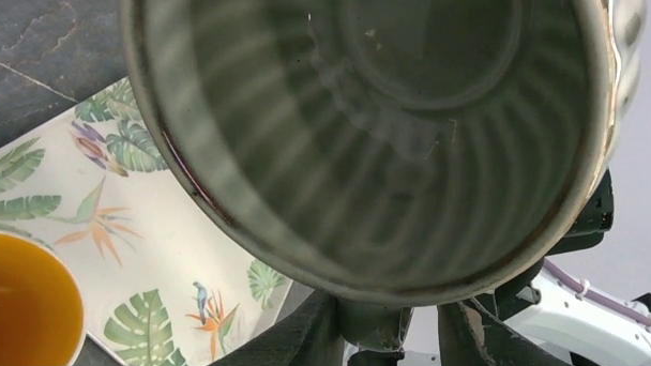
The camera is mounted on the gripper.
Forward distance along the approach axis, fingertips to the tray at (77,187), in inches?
About 7.6 inches

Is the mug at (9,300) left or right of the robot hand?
Left

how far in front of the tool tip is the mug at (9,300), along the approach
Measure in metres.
About 0.052 metres

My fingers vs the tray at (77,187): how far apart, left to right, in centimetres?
26.8 centimetres left

